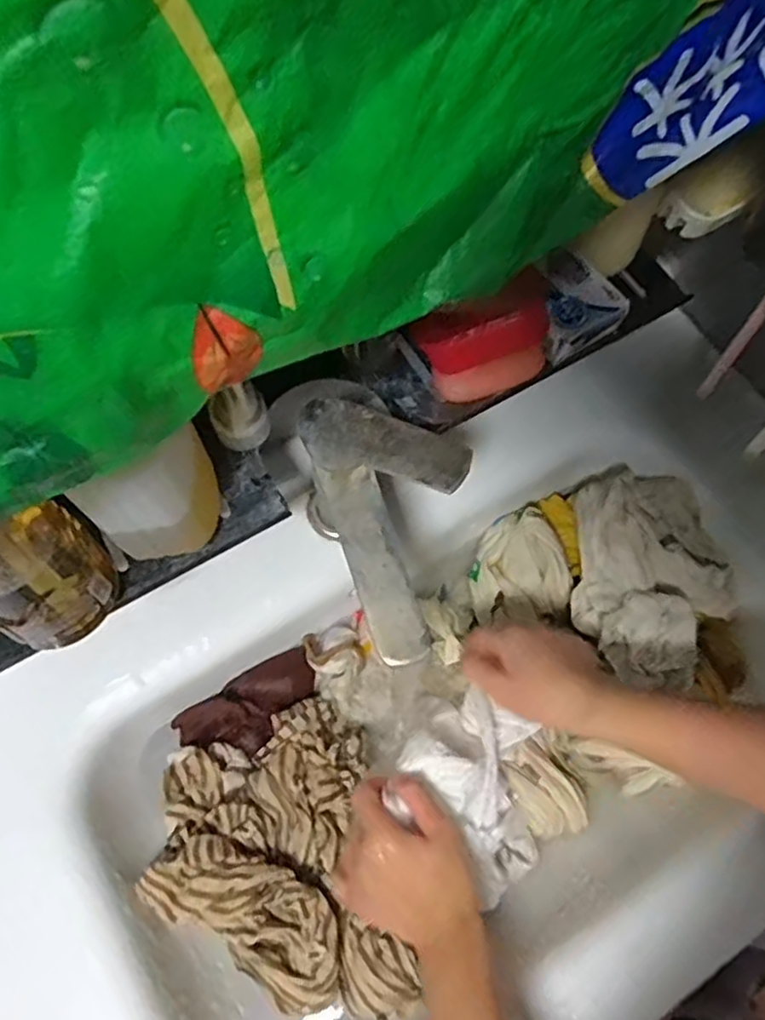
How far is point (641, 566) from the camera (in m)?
0.57
